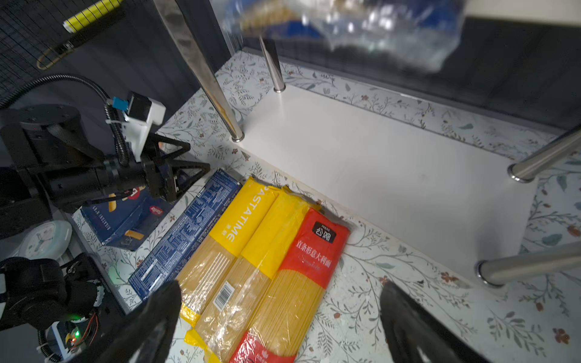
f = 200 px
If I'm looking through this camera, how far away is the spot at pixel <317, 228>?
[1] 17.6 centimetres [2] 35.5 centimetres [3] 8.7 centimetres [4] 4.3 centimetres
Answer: [2] 35.5 centimetres
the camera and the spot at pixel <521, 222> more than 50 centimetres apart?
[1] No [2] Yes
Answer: [1] No
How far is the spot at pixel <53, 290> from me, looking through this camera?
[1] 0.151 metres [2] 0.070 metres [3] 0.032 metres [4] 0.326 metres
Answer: [4] 0.326 metres
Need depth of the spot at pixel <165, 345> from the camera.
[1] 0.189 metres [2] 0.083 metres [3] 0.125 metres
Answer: [2] 0.083 metres
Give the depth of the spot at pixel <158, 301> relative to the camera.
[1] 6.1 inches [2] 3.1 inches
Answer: [2] 3.1 inches
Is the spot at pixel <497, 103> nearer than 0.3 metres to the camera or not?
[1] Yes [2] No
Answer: [2] No
